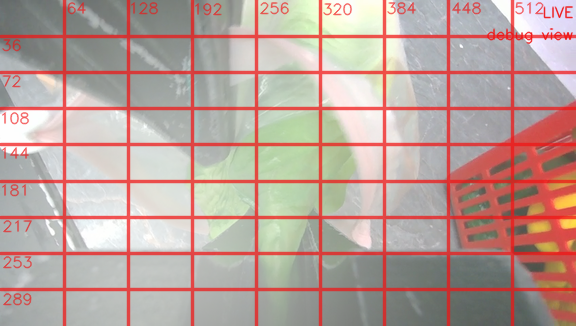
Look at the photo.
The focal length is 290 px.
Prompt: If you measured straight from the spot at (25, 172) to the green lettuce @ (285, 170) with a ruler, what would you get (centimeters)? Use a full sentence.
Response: The estimated distance from the green lettuce @ (285, 170) to the spot at (25, 172) is 26.4 centimeters.

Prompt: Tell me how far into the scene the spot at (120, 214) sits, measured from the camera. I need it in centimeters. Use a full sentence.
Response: The camera is separated from the spot at (120, 214) by 25.4 centimeters.

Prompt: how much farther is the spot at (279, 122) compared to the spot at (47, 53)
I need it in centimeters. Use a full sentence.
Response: Behind the spot at (47, 53), at a greater camera distance, sits the spot at (279, 122), by 3.1 centimeters.

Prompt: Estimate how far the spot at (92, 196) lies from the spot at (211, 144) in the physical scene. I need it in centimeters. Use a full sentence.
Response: Measured in 3D, the distance from the spot at (211, 144) to the spot at (92, 196) is 21.5 centimeters.

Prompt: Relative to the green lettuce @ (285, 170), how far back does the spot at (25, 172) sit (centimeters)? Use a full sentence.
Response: The spot at (25, 172) is farther from the camera than the green lettuce @ (285, 170) by 14.8 centimeters.

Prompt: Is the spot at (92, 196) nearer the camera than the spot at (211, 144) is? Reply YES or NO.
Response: NO.

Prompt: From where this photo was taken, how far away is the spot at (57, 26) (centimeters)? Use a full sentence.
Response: From where the picture was taken, the spot at (57, 26) is about 7.0 centimeters away.

